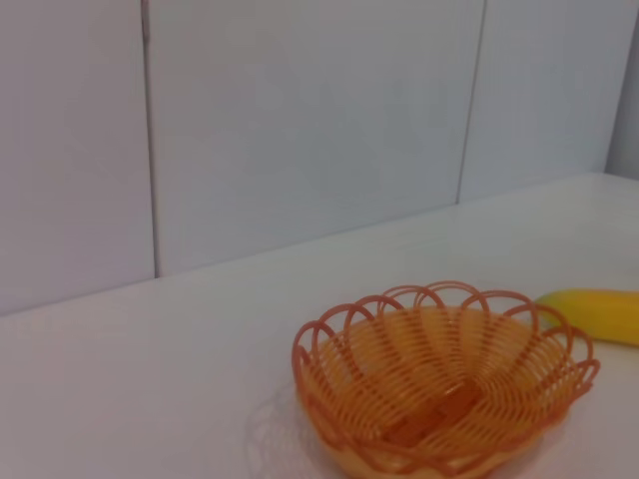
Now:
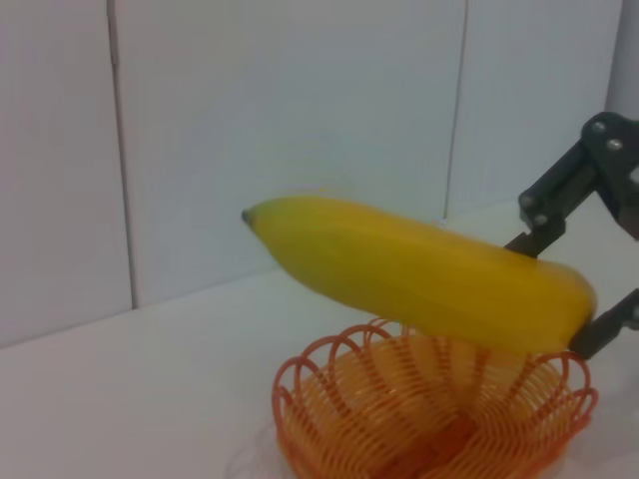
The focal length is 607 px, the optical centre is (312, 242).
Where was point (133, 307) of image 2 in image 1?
[156, 276]
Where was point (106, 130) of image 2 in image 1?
[136, 103]
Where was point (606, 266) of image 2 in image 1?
[613, 255]
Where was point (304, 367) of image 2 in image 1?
[321, 331]
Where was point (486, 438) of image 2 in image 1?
[491, 404]
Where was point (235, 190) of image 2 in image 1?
[255, 166]
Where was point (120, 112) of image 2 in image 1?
[150, 86]
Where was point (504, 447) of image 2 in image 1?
[508, 413]
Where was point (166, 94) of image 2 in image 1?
[194, 70]
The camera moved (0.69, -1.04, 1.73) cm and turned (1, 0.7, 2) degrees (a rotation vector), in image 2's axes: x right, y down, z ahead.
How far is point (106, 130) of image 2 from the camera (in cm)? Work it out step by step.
Match in image 1: (136, 103)
Lens distortion: small
Corrected for the turn = (136, 103) rotated by (-1, -0.7, -2) degrees = (124, 120)
Shift in x = 124 − 106 = 18 px
Pixels from centre = 124 − 312 = -188 px
Depth = (focal length × move right − pixels from centre × move ahead) / shift = (607 × 0.69 − (-188) × 1.73) / 18 = (418.83 − (-325.24)) / 18 = 744.07 / 18 = 41.3 cm
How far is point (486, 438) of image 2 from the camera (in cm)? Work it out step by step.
Match in image 1: (491, 404)
Lens distortion: small
Corrected for the turn = (491, 404) rotated by (-1, -0.7, -2) degrees = (490, 409)
Shift in y = 409 − 438 = -29 px
Pixels from centre = 409 − 242 = 167 px
Depth = (focal length × move down − pixels from centre × move ahead) / shift = (607 × (-1.04) − 167 × 1.73) / (-29) = (-631.28 − 288.91) / (-29) = -920.19 / (-29) = 31.7 cm
